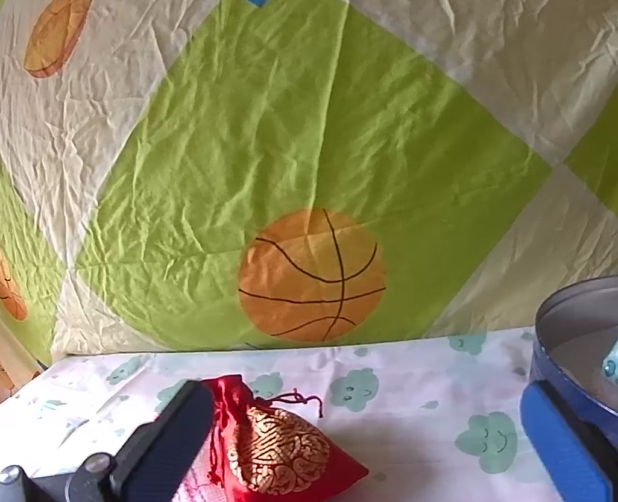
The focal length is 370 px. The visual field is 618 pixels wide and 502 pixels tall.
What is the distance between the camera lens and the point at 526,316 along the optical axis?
34.6 centimetres

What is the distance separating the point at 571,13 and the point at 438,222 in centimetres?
26.2

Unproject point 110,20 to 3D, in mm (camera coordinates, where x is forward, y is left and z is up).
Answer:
(321, 241, 267)

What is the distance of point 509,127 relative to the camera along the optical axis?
280 mm

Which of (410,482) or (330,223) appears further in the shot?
(330,223)

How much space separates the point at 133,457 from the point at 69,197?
42.2 centimetres

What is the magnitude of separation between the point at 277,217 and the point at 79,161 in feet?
0.846

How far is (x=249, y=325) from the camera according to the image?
39.0cm

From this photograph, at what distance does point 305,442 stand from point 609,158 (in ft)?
1.252

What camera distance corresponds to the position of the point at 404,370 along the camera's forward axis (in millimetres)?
328

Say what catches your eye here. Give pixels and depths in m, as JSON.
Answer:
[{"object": "red drawstring pouch", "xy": [280, 460], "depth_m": 0.181}, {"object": "round metal tin", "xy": [569, 313], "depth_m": 0.277}]

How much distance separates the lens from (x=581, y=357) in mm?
257

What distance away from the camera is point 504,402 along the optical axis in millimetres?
243

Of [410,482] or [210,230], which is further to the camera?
[210,230]

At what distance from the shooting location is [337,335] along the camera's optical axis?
38.9 cm

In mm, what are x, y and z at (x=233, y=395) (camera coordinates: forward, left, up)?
(237, 54, -98)

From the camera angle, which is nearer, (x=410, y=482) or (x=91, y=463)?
(x=91, y=463)

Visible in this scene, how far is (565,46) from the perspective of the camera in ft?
0.806
